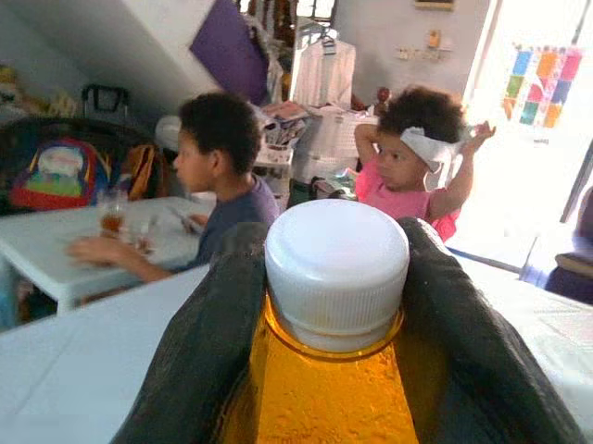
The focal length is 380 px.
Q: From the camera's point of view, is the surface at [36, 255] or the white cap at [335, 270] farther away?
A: the surface at [36, 255]
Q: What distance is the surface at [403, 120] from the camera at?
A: 89.7 cm
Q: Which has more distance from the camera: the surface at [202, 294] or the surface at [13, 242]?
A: the surface at [13, 242]
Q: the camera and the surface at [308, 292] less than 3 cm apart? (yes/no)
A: no
